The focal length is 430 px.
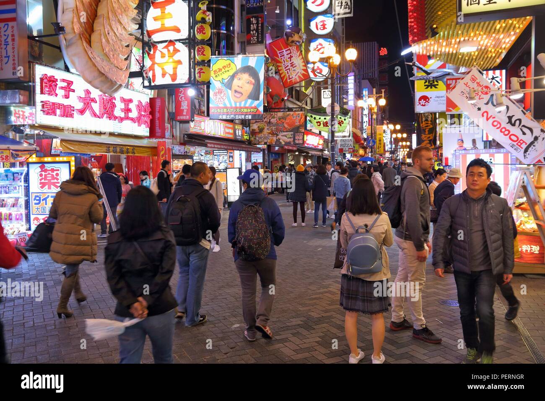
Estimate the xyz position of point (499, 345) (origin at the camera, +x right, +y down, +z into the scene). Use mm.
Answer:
(2478, 1589, 4750)

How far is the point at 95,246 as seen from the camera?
597 centimetres

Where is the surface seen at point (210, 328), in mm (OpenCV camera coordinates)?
(-770, 1589, 5406)

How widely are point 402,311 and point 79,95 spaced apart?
11929mm

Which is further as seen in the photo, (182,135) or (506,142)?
(182,135)

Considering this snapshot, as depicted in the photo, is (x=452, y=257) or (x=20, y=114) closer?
(x=452, y=257)

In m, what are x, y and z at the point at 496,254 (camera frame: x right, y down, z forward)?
(2.11, 0.51, 4.07)

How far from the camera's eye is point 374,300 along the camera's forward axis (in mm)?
4105

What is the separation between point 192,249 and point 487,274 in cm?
327

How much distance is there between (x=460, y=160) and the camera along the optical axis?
36.4 ft

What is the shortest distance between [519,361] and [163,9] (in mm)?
14121

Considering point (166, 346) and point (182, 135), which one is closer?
point (166, 346)

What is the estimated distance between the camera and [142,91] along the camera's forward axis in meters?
16.9

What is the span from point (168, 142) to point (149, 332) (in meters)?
15.5

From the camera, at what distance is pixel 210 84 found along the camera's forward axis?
18422 millimetres

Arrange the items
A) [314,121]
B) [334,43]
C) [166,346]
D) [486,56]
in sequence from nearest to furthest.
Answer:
[166,346], [486,56], [334,43], [314,121]

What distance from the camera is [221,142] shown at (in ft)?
76.7

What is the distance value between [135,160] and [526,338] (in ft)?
48.8

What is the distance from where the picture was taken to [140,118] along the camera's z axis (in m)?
16.6

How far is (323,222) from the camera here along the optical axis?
14.6m

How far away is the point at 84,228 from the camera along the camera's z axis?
226 inches

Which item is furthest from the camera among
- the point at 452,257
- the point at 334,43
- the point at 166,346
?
the point at 334,43
